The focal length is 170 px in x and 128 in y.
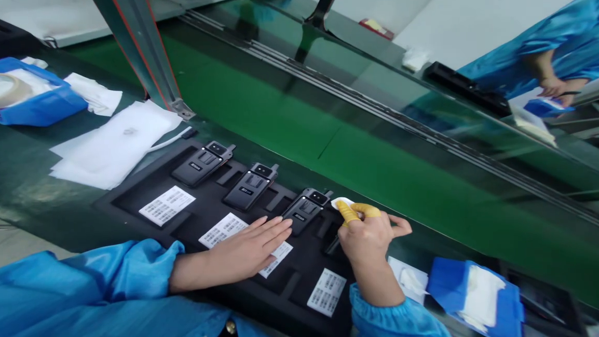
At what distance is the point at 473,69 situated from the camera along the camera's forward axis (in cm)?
117.6

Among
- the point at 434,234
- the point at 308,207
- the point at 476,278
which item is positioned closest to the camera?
the point at 308,207

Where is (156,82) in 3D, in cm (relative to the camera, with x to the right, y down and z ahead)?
(-25.8, -20.6, 26.7)

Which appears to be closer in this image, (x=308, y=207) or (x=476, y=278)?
(x=308, y=207)

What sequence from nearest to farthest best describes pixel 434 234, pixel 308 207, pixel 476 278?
pixel 308 207, pixel 476 278, pixel 434 234

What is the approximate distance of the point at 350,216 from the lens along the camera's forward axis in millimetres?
284

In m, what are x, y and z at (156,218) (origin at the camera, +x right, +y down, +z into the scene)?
(-0.248, 0.115, 0.249)

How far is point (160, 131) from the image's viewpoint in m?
0.32

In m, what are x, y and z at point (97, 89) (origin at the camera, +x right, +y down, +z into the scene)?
(-0.441, -0.230, 0.299)

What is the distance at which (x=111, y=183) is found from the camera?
0.25 m

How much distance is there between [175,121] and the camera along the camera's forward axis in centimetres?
33.4

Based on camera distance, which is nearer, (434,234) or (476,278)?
(476,278)

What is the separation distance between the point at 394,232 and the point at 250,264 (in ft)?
0.73

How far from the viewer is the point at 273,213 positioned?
32.6cm

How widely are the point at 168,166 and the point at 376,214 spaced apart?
37.4 cm

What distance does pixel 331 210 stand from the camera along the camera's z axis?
0.35 m

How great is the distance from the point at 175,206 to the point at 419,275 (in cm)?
54.8

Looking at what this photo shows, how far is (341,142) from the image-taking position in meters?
0.54

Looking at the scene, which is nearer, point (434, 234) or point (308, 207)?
point (308, 207)

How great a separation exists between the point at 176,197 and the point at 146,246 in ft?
0.37

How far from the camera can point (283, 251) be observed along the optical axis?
30.6cm

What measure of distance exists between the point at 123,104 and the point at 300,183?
1.519 ft

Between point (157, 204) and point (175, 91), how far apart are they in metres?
0.30
